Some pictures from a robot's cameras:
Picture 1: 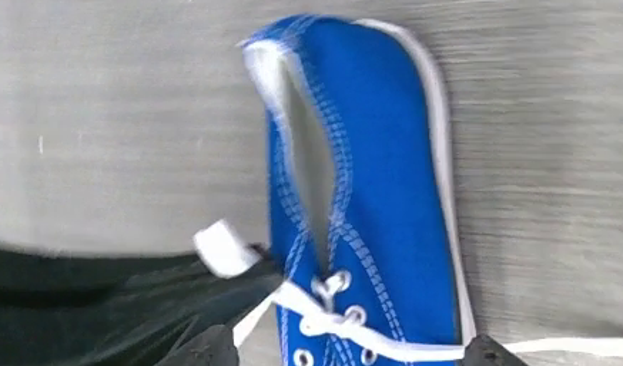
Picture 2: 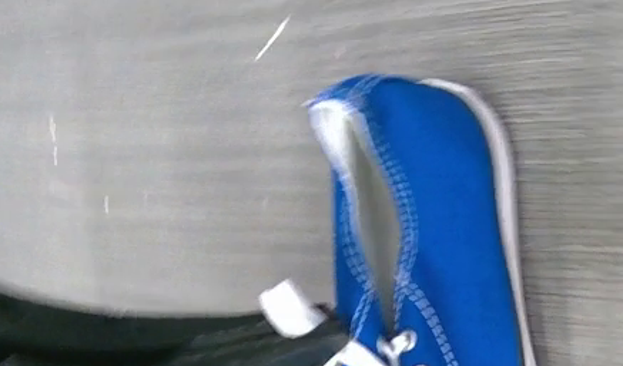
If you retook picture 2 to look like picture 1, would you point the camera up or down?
Down.
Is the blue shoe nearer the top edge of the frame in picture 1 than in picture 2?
Yes.
